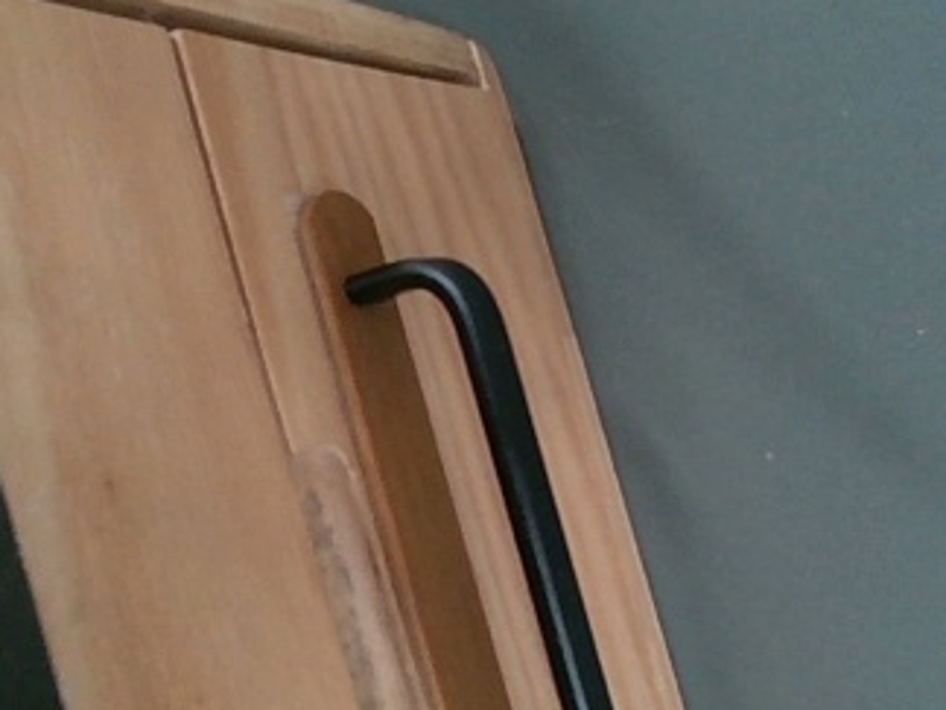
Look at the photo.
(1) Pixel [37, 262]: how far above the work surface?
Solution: Its height is 214mm.
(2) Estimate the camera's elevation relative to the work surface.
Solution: The camera is at 351mm.
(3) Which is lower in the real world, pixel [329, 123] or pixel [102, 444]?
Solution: Pixel [329, 123] is lower.
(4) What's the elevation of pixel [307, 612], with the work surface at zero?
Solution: It's 175mm up.
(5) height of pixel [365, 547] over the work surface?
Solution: Its height is 149mm.
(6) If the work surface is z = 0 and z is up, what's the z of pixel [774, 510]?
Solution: Its height is 0mm.
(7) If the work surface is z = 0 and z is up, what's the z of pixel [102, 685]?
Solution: Its height is 228mm.
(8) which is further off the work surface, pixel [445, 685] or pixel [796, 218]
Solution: Pixel [445, 685] is higher.
